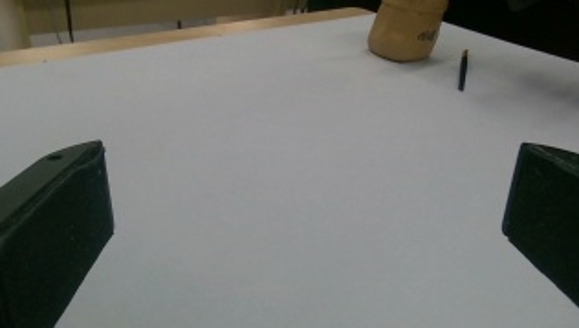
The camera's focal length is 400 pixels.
Depth of the surface at (557, 123) from the viewer?
a: 0.614 m
b: 0.383 m
-> b
Not the pixel distance, the real one: how far is the surface at (405, 156) from the tan sack-shaped pot at (407, 22)?
a: 0.150 m
b: 0.102 m
c: 0.070 m
d: 0.221 m
-> d
Depth-wise, how much farther is the surface at (173, 284) than the surface at (70, 184)?
a: 0.159 m
b: 0.236 m
c: 0.108 m
-> c
How far does the camera sit from the tan sack-shaped pot at (407, 22)?
a: 0.451 m
b: 0.216 m
-> a
Which is closer to where the photo was taken from, the surface at (240, 15) or the surface at (405, 156)?
a: the surface at (240, 15)
b: the surface at (405, 156)
-> b
Which one is farther, camera-wise: the surface at (451, 153) or the surface at (464, 224)?
a: the surface at (451, 153)
b: the surface at (464, 224)
-> a
